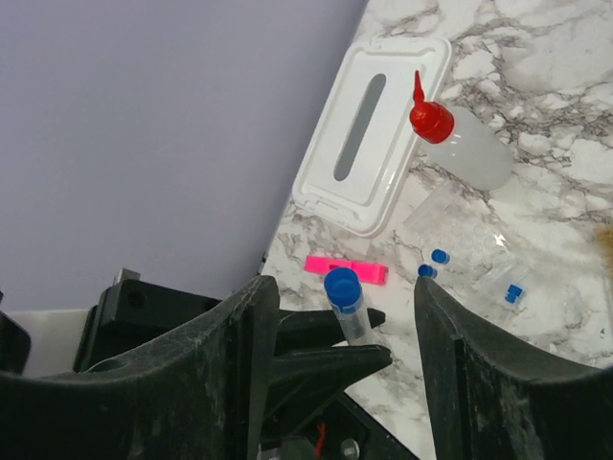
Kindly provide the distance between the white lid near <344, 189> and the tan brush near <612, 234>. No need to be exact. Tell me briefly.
They're about 352 mm apart.

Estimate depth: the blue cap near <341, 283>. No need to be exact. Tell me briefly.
The camera is 154 mm from the blue cap near <341, 283>.

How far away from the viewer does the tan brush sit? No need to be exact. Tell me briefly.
The tan brush sits about 375 mm away.

